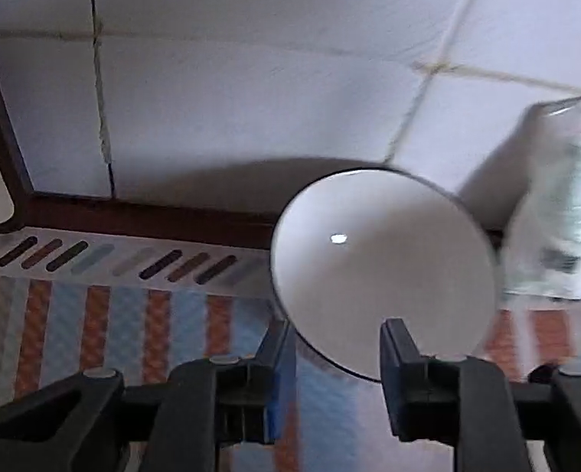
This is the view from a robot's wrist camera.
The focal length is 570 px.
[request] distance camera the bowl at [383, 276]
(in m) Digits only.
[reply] 0.310
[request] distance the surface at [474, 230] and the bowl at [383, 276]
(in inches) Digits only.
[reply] 2.2
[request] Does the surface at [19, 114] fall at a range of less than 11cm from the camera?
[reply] No.
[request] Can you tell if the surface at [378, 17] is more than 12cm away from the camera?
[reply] Yes.
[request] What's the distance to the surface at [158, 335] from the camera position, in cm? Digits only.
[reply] 29.4
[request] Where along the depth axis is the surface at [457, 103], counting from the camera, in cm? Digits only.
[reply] 26.5
